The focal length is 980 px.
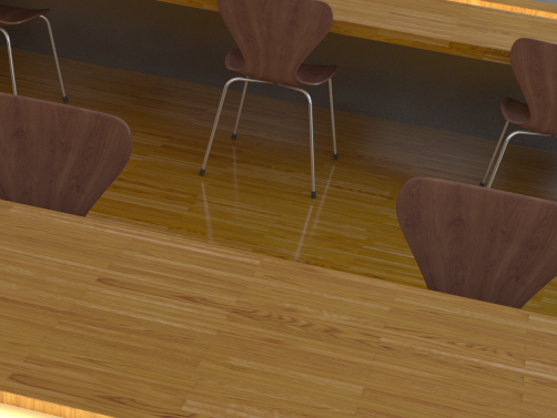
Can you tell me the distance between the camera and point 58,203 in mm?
2229

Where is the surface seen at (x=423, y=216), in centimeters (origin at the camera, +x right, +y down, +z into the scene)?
(30, 2, 202)

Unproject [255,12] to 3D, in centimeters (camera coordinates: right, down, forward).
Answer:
(-7, -64, 321)

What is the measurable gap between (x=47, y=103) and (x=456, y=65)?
87.7 inches

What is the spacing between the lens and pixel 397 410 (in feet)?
4.80

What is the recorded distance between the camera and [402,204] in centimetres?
202

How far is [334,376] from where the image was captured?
5.01 feet

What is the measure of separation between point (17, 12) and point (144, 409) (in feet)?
8.77

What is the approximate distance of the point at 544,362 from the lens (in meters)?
1.60

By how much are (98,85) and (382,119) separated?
1.20 m

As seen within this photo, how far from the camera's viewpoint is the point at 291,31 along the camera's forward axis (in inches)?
126

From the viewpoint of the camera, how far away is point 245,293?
5.64 ft

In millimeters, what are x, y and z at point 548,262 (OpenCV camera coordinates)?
(553, 110, 1980)

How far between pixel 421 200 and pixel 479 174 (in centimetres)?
181

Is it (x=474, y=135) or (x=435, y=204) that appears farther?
(x=474, y=135)

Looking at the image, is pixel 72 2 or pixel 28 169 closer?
pixel 28 169

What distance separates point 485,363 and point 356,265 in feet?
4.80

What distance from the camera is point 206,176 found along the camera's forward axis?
3518mm

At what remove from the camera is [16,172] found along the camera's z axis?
88.0 inches

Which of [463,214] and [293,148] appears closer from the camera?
[463,214]

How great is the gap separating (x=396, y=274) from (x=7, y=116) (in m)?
1.32

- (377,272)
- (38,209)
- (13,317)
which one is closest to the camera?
(13,317)

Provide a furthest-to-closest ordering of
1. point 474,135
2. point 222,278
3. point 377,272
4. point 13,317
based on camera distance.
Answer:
point 474,135 > point 377,272 > point 222,278 > point 13,317
